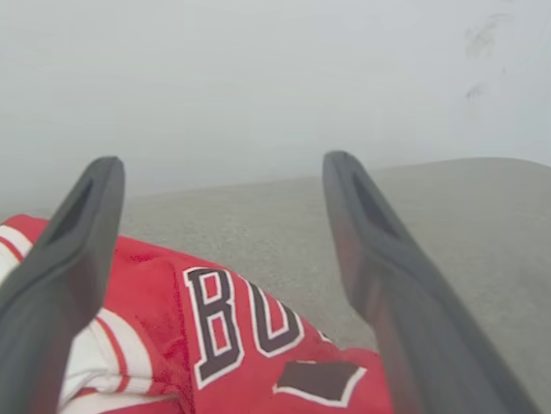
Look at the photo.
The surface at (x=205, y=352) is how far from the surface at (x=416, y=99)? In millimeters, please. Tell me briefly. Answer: Just about 609 mm.
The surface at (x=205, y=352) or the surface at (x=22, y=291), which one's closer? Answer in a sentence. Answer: It looks like the surface at (x=22, y=291) is nearer.
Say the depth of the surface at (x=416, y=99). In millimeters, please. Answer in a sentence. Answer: The camera is 756 mm from the surface at (x=416, y=99).
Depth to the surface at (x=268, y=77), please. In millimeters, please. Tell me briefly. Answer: About 621 mm from the camera.
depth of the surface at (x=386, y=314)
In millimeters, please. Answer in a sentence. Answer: That's 80 mm.
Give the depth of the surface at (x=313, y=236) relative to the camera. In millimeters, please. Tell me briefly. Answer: About 418 mm from the camera.
